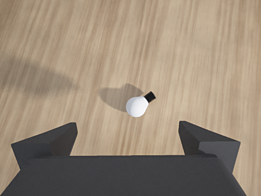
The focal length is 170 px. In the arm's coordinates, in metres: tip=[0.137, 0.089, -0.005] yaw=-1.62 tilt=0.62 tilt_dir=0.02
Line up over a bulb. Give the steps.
Bulb: pixel (139, 104)
Where the gripper would land, going straight down: (133, 129)
Gap right in the picture ≈ 0.011 m
Gap up in the picture ≈ 0.033 m
Picture right, in the arm's axes = (cos(yaw), sin(yaw)) = (cos(-1.62), sin(-1.62)) = (-0.049, -0.999)
Picture up, in the arm's axes = (-sin(yaw), cos(yaw)) = (0.999, -0.049)
Move = gap right · picture right + gap up · picture up = 0.011 · (-0.049, -0.999) + 0.033 · (0.999, -0.049) = (0.032, -0.013) m
New position = tip + move = (0.137, 0.089) + (0.032, -0.013) = (0.169, 0.076) m
Distance to move = √(0.032² + (-0.013)²) = 0.035 m
Already lined up (within 0.02 m)? 0.035 ≥ 0.02, so no
